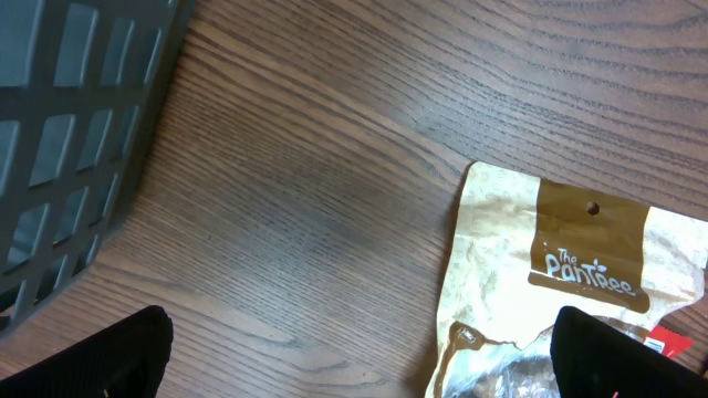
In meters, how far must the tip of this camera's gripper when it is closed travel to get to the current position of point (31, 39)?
0.117

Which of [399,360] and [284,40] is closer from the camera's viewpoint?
[284,40]

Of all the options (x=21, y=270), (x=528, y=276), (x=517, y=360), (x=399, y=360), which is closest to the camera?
(x=21, y=270)

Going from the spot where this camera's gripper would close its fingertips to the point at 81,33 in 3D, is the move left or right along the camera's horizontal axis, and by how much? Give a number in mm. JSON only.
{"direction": "left", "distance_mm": 87}

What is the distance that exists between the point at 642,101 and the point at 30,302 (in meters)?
0.322

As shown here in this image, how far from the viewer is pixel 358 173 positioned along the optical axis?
22.0 cm

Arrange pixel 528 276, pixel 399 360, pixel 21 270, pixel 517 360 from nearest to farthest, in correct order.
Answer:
pixel 21 270 < pixel 528 276 < pixel 517 360 < pixel 399 360

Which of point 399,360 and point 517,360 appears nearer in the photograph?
point 517,360

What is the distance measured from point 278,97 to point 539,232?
17.0 centimetres

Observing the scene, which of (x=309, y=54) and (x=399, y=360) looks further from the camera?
(x=399, y=360)

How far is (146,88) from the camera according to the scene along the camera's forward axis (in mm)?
170

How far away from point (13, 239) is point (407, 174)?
0.594 ft

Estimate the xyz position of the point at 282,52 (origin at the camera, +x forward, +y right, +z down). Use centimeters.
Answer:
(20.4, -4.2, -8.4)

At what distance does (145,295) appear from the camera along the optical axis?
252mm

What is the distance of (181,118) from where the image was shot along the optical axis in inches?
8.55

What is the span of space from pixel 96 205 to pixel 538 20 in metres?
0.246

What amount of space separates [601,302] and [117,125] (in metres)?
0.262

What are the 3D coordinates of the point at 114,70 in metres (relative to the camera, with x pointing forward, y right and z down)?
(0.138, -0.094, -0.051)

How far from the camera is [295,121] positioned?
0.214 meters

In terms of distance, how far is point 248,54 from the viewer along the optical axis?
8.09 inches

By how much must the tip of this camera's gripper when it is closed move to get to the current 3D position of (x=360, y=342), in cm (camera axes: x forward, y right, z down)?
(15.6, 0.4, 6.6)

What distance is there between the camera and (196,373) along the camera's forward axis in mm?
267

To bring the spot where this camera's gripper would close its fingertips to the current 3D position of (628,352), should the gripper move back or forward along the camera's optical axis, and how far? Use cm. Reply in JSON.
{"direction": "back", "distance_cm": 2.7}

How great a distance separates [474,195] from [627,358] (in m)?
0.152

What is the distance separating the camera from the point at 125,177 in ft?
0.638

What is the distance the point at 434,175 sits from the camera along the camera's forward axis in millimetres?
218

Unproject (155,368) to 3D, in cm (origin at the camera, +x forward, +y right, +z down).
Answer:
(8.9, -5.0, 4.2)
